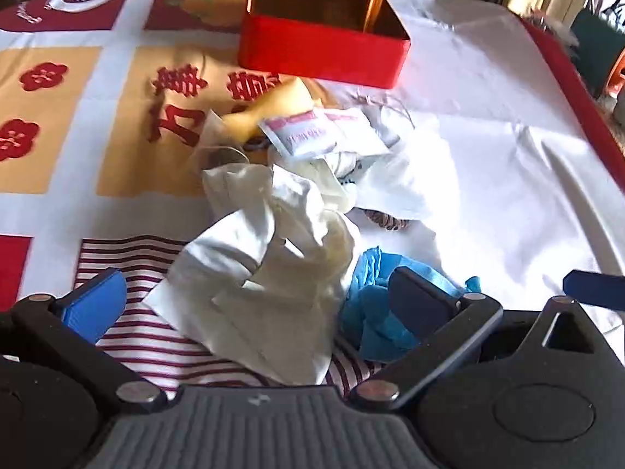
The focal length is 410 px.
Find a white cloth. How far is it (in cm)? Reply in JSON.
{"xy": [273, 258], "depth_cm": 23.2}
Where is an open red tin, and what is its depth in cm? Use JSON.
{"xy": [320, 56], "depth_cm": 41.2}
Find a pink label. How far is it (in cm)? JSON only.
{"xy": [301, 135], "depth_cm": 27.2}
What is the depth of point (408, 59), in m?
0.50
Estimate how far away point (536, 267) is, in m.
0.28
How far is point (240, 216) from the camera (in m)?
0.23
